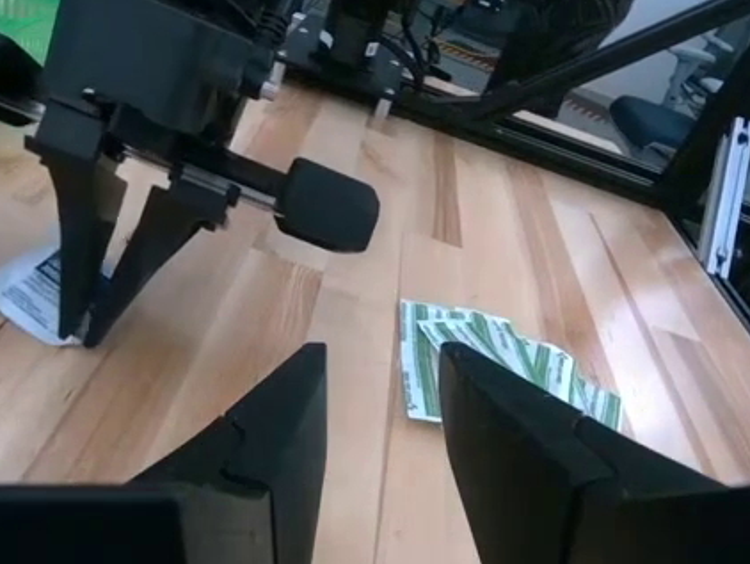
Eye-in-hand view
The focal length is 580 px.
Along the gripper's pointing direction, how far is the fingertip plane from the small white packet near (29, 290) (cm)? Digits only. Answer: 13.5
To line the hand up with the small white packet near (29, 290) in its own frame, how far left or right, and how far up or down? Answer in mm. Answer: 143 to the left; 37 down
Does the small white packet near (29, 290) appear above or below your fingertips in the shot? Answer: above
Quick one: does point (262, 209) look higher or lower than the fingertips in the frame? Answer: higher
